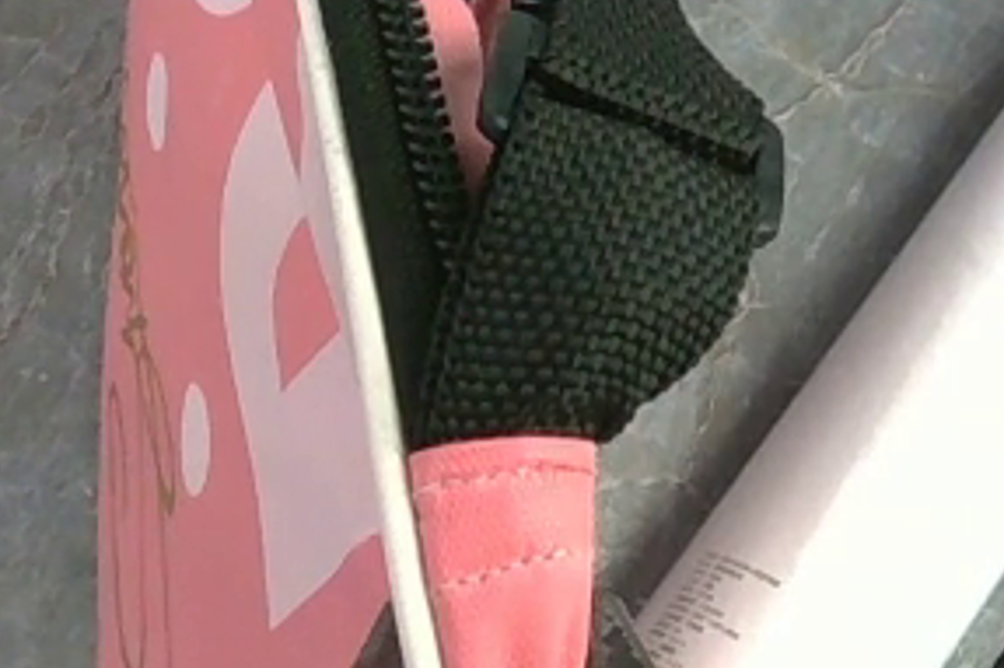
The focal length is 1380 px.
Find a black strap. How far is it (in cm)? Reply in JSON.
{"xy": [631, 197], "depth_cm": 10.5}
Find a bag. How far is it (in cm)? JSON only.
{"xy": [453, 190], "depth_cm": 10.5}
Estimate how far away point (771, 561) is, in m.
0.303
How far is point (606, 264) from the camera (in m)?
0.103
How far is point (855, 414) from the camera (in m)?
0.322
